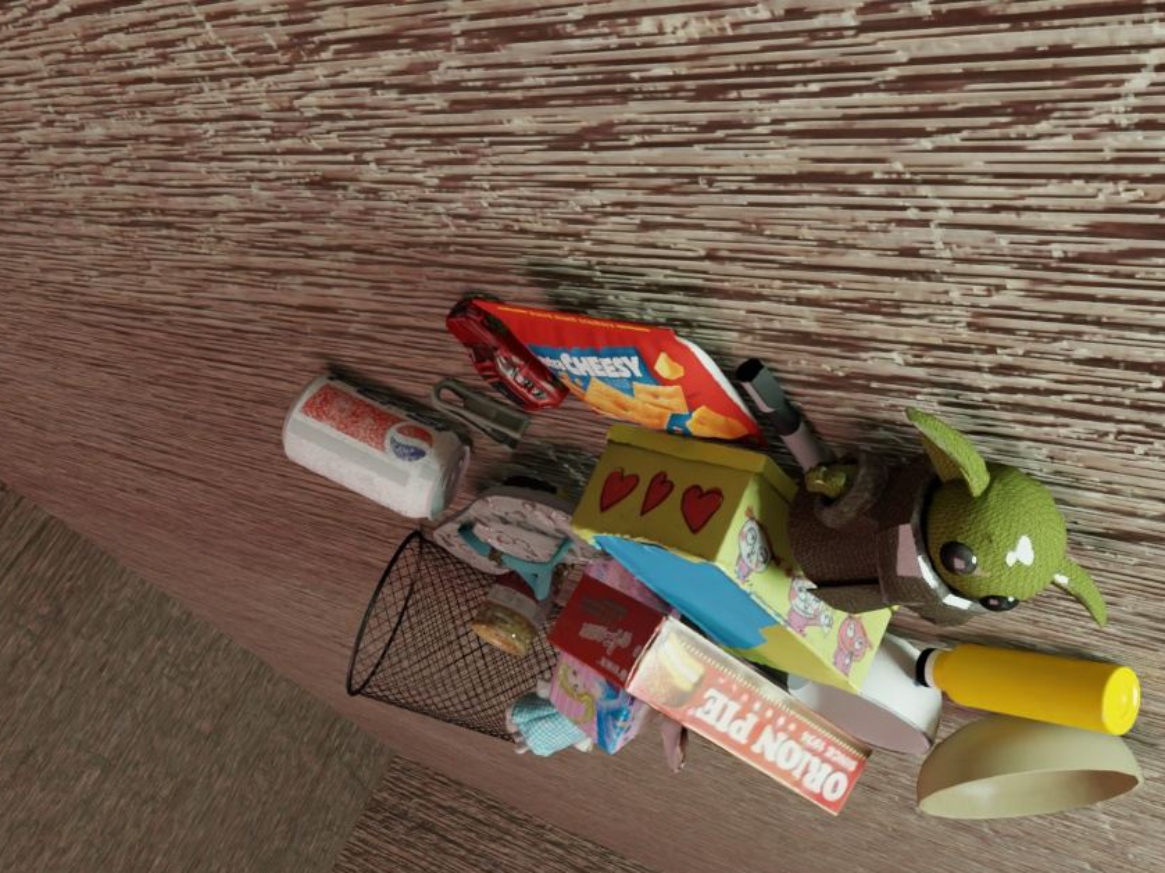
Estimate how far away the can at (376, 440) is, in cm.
102.1
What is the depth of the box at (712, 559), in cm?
81.7
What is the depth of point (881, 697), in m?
0.923
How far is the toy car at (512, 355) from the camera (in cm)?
79.7
